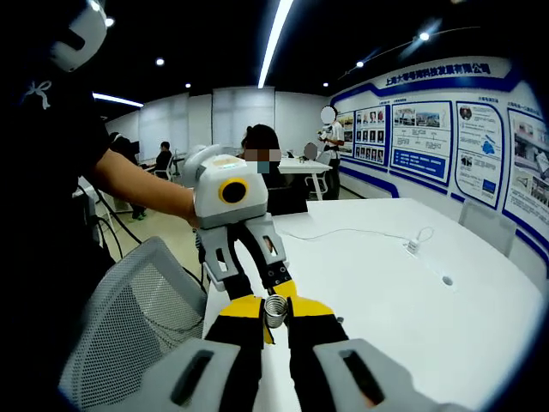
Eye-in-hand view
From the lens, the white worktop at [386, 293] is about 0.32 meters away.
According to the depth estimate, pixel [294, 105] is 4.30 meters from the camera.
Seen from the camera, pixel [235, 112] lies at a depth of 4.12 meters.
